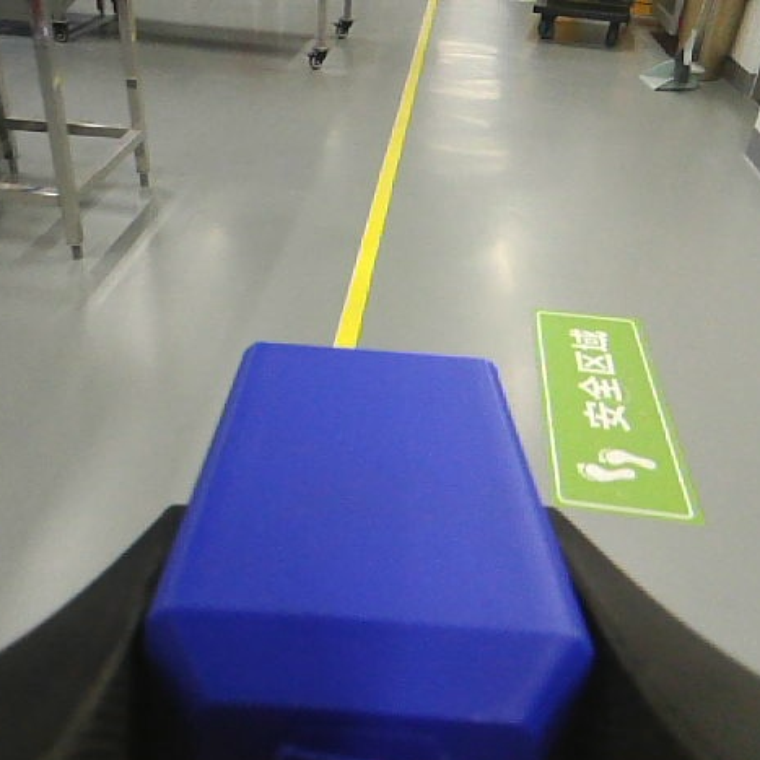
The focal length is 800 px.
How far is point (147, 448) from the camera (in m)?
1.642
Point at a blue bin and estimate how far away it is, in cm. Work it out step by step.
Position in the image: (363, 617)
Endpoints: (168, 563), (562, 563)
Apparent span = 562 − 168 = 394 px
Actual span ≈ 4.6 cm
Depth = focal length × actual span / apparent span = 800 × 4.6 / 394 = 9.3 cm
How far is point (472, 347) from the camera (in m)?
2.018
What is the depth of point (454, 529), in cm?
10.6
